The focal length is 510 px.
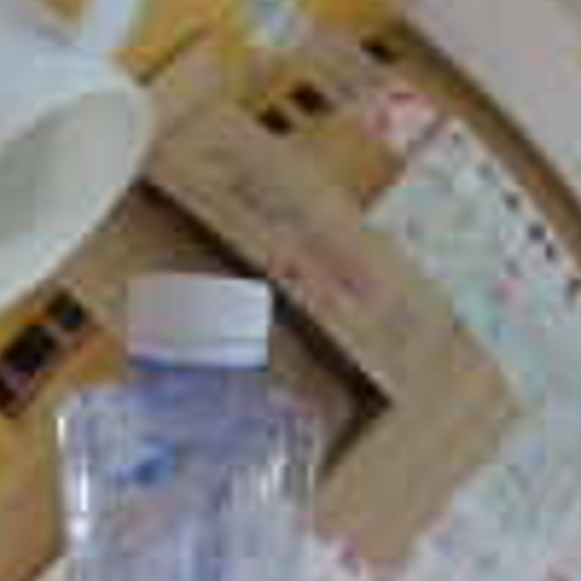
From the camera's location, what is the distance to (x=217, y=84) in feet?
1.439

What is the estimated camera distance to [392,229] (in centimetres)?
70.4

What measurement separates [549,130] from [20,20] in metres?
0.881

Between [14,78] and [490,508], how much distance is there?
75.3 centimetres

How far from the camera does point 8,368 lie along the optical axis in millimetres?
515

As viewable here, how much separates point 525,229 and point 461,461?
1.747ft

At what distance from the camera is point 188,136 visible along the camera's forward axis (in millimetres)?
409

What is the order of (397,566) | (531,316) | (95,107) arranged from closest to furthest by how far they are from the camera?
(95,107), (397,566), (531,316)

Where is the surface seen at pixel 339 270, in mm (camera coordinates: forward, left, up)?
(414, -40, 18)

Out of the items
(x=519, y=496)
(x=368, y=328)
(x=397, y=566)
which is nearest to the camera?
(x=368, y=328)

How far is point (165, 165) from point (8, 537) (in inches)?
17.09

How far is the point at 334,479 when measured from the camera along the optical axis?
407 mm

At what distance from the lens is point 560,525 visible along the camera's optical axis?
702mm

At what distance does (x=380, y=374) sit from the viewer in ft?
1.314

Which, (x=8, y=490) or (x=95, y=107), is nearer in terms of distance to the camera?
(x=95, y=107)

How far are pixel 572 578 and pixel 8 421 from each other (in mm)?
925

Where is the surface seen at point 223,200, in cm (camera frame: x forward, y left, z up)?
(40.0, 5.0, 7.3)

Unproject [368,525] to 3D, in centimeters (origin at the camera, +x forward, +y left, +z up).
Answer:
(40.7, -7.6, -19.7)

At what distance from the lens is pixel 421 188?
746 millimetres

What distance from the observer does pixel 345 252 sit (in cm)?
42.0

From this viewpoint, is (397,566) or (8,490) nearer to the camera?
(8,490)

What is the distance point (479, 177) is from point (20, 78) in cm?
81.9

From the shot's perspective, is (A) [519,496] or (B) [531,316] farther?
(B) [531,316]
